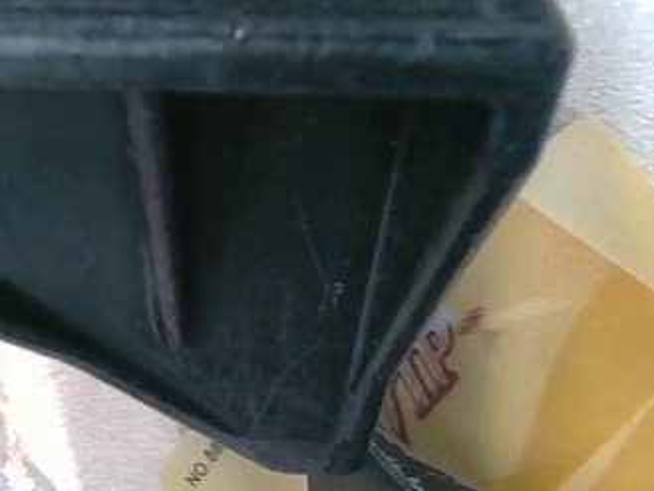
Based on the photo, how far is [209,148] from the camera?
6.3cm

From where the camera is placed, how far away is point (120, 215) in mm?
67

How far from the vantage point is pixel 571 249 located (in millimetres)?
137

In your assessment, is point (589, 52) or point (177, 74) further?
point (589, 52)

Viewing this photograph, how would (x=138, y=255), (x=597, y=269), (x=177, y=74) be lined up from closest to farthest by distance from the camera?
(x=177, y=74), (x=138, y=255), (x=597, y=269)

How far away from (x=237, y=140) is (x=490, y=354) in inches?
3.55

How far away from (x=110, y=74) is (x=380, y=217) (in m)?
0.03

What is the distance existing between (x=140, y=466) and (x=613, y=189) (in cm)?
10.9

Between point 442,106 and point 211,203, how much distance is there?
0.068 ft

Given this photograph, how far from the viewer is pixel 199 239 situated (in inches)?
2.75

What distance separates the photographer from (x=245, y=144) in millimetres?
63

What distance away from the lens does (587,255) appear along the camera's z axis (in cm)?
13.7

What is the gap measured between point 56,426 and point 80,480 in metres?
0.01

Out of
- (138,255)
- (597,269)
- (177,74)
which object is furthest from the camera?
(597,269)

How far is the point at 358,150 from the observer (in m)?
0.06

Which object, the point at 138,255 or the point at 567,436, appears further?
the point at 567,436

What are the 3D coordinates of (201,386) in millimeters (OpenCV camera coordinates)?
(-13, 15, 87)

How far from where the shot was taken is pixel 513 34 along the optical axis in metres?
0.05

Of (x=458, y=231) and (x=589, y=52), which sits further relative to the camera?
(x=589, y=52)

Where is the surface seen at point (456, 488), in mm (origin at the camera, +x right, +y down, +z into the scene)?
(15, 29, 105)

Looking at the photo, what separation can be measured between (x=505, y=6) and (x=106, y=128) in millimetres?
28

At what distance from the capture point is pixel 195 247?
7.0cm

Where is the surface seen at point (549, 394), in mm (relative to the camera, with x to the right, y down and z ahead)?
(34, 23, 142)
